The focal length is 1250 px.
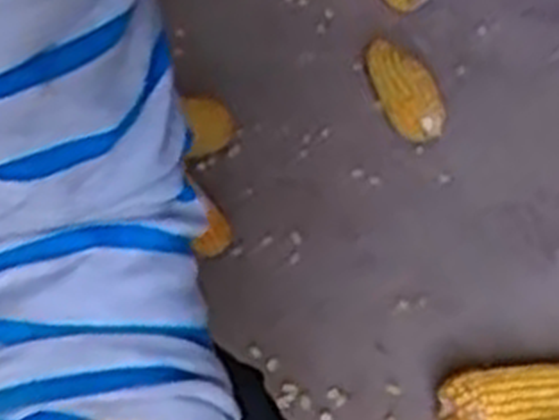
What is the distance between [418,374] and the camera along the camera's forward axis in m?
1.008

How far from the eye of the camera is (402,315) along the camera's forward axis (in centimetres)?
106.3

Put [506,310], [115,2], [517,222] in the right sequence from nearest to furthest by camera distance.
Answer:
[115,2]
[506,310]
[517,222]

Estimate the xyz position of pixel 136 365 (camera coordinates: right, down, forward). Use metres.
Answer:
(-0.035, 0.038, 0.305)

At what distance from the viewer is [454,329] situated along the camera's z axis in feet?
3.418

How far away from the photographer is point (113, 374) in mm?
301

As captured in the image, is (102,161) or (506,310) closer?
(102,161)

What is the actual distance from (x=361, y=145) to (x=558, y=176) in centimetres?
19.6

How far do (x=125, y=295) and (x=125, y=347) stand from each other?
14 mm

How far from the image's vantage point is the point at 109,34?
0.295 m

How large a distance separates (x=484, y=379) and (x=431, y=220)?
10.48 inches

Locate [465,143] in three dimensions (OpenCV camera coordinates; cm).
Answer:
(18.8, -6.6, 127.8)

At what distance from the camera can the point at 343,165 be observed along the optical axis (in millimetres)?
1226

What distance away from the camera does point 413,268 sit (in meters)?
1.113

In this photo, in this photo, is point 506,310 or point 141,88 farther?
point 506,310

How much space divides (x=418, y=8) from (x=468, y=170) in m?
0.280

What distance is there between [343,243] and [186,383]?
0.845 m

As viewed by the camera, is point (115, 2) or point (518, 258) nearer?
point (115, 2)

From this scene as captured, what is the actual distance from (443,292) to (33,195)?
0.819 meters

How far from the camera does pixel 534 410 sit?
3.091 ft

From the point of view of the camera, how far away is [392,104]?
126.6 cm

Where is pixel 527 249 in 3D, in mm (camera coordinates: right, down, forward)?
(232, 37, 1175)

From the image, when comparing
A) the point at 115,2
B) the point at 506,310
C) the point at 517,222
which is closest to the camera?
the point at 115,2
